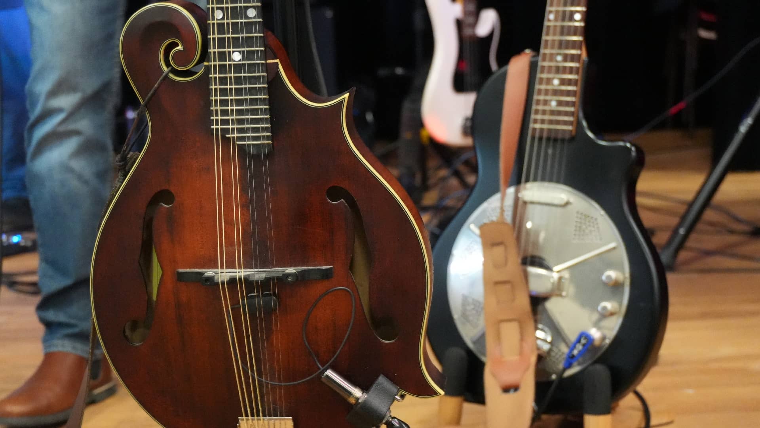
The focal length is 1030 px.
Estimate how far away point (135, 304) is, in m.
0.760
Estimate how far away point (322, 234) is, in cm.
74.0
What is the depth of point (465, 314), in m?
0.873
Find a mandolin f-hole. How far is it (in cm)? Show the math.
Position in the image: (148, 270)
Edges: (137, 343), (159, 191)
Size in pixels = sqrt((159 - 137)^2 + (343 - 191)^2) = 154 px
True size ≈ 11.4 cm
Depth = focal length * true size / size in pixels = 1030 * 11.4 / 154 = 76.2 cm
